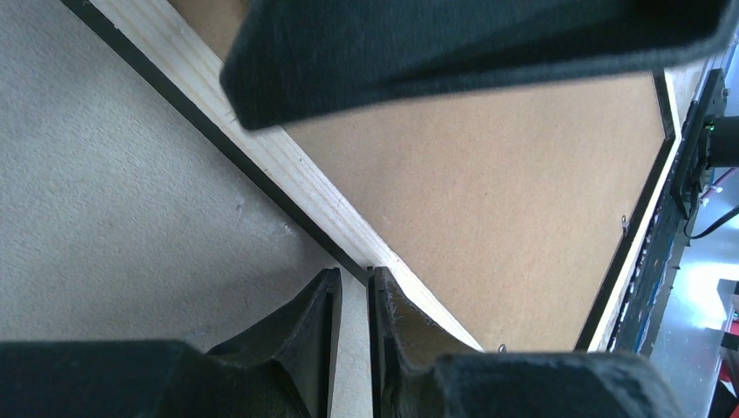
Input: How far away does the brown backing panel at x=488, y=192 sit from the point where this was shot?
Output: The camera is 20.7cm from the brown backing panel at x=488, y=192.
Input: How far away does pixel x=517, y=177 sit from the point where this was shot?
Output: The camera is 22.4cm from pixel x=517, y=177.
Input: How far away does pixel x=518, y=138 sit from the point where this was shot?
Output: The camera is 22.0cm from pixel x=518, y=138.
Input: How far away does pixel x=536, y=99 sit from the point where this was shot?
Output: The camera is 22.7cm from pixel x=536, y=99.
